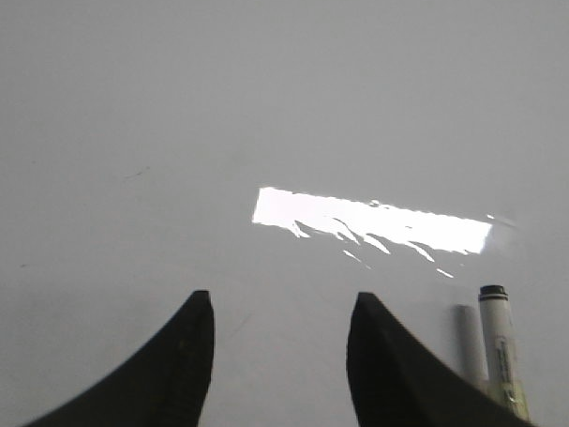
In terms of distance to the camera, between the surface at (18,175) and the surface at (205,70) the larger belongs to the surface at (205,70).
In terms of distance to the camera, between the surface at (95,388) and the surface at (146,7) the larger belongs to the surface at (146,7).
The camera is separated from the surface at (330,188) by 28.6 centimetres.
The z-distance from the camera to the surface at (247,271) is 25.5 centimetres.
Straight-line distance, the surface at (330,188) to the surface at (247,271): 7.5 centimetres.
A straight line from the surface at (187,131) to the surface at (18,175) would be 9.2 centimetres long.
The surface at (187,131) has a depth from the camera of 27.7 centimetres.
